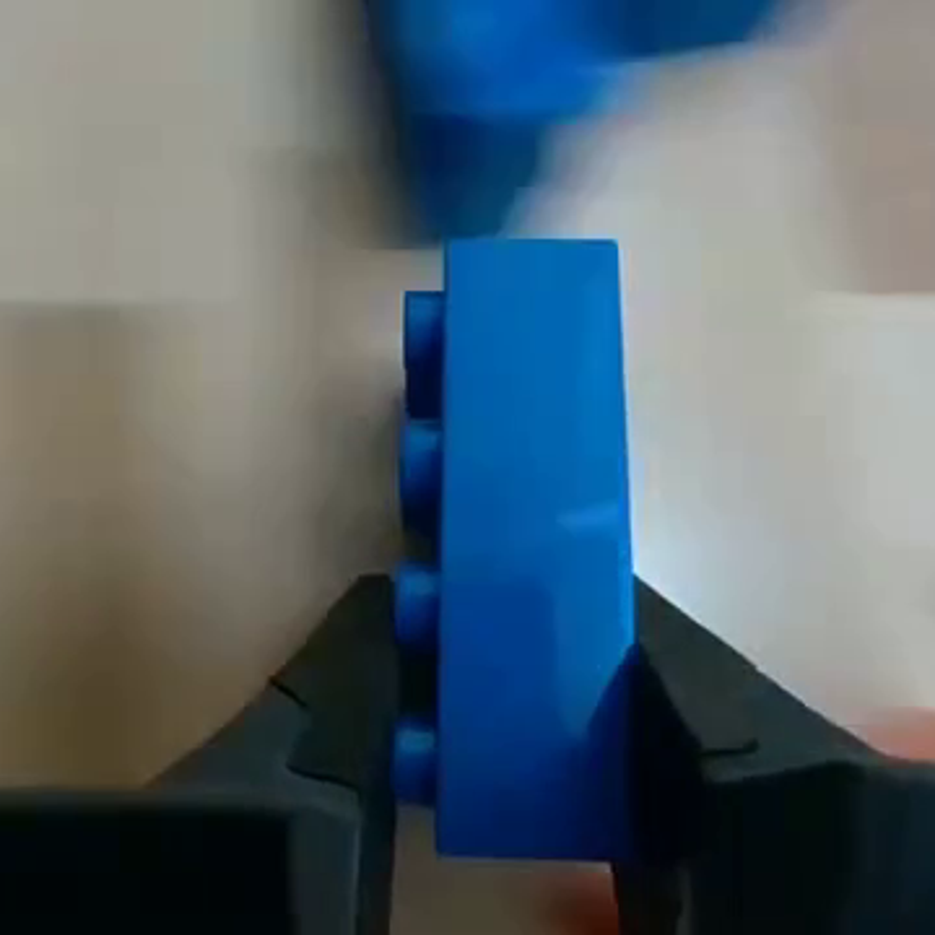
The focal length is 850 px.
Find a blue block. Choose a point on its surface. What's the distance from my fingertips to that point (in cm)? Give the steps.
Where the fingertips would meet: at (469, 619), depth ≈ 10.9 cm
Blue block: at (533, 570), depth ≈ 8.6 cm
Ahead = object depth − fingertip depth = 8.6 − 10.9 = -2.3 cm
Right of the fingertips ≈ 0.4 cm
Down from the fingertips ≈ -0.9 cm
Distance = √(ahead² + right² + down²) = √((-2.3)² + 0.4² + (-0.9)²) = 2.5 cm
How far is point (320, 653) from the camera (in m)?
0.083
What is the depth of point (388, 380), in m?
0.123
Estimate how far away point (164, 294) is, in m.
0.123
